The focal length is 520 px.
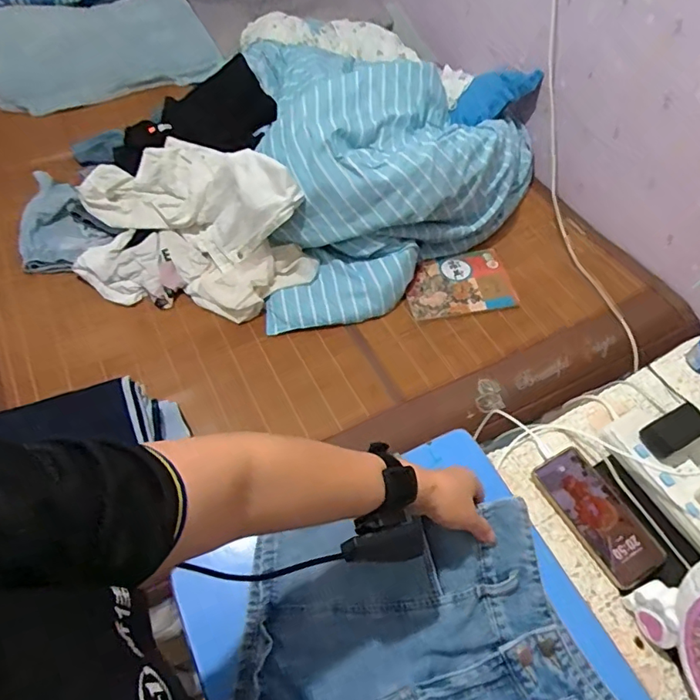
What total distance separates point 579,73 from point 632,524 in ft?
3.515

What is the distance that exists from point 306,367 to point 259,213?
1.122 ft

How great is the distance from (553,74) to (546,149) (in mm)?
174

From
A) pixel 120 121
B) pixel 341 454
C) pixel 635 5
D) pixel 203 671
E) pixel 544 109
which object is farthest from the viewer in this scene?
pixel 120 121

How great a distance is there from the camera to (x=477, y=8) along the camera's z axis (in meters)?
1.402

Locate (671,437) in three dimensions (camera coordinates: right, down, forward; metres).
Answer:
(0.393, 0.107, 0.635)

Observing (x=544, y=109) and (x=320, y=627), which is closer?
(x=320, y=627)

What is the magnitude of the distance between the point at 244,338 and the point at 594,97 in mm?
974

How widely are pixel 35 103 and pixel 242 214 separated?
3.768 feet

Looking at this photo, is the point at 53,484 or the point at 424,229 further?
the point at 424,229

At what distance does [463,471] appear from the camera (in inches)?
21.21

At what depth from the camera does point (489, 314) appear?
1188 millimetres

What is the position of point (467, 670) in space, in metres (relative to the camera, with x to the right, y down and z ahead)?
(0.114, 0.312, 0.506)

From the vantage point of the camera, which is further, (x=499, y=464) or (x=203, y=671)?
(x=499, y=464)

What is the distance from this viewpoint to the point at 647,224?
49.88 inches

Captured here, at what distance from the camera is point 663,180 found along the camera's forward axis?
1.186 metres

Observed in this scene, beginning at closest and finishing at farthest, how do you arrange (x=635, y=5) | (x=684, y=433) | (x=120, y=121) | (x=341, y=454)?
(x=341, y=454) < (x=684, y=433) < (x=635, y=5) < (x=120, y=121)

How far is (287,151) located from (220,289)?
332mm

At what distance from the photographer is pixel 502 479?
66.5 centimetres

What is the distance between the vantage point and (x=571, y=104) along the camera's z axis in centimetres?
125.7

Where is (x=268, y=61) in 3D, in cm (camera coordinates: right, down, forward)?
(-21.6, -76.7, 138.1)

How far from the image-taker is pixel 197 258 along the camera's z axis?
47.39 inches

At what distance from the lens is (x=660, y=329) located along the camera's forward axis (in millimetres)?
1186
